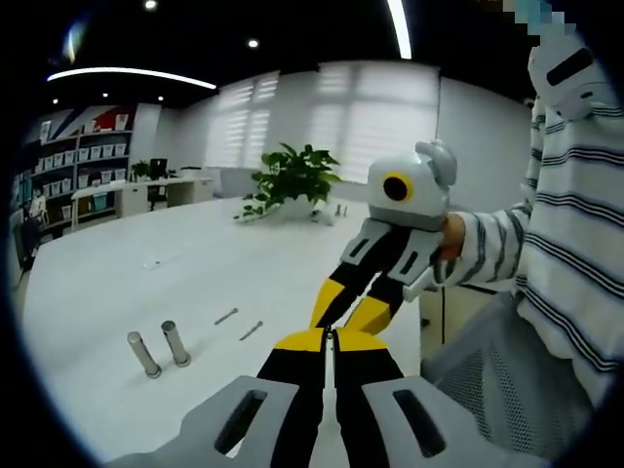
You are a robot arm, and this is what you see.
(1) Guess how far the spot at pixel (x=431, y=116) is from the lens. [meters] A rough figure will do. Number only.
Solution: 1.95
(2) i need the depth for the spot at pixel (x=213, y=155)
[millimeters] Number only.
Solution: 3270
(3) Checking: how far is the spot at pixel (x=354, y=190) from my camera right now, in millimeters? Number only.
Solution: 2513
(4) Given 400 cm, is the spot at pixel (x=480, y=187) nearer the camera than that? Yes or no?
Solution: yes
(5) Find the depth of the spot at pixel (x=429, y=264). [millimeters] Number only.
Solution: 156
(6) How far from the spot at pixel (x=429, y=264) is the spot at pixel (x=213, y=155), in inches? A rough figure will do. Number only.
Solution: 163
